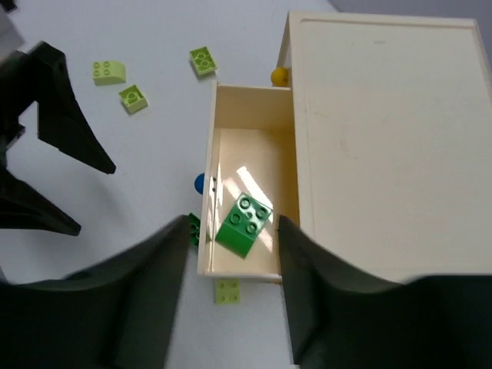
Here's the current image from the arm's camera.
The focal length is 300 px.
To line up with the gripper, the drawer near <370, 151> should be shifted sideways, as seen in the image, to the left.
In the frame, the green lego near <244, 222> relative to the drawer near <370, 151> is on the left.
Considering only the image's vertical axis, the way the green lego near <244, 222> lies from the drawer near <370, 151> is down.
